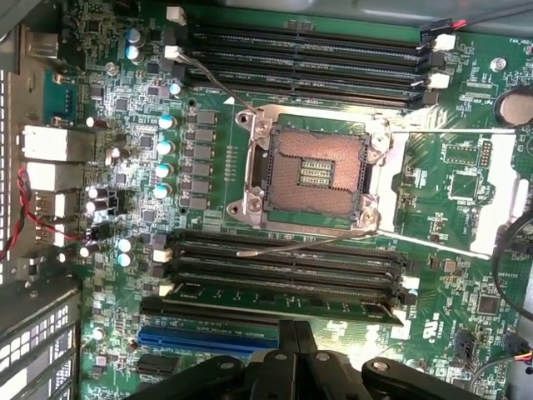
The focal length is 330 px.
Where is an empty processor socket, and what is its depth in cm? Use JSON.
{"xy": [316, 171], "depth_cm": 20.2}
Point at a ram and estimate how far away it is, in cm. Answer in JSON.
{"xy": [283, 302], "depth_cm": 19.6}
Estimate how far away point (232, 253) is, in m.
0.207
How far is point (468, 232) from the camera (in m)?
0.205
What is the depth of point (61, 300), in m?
0.196
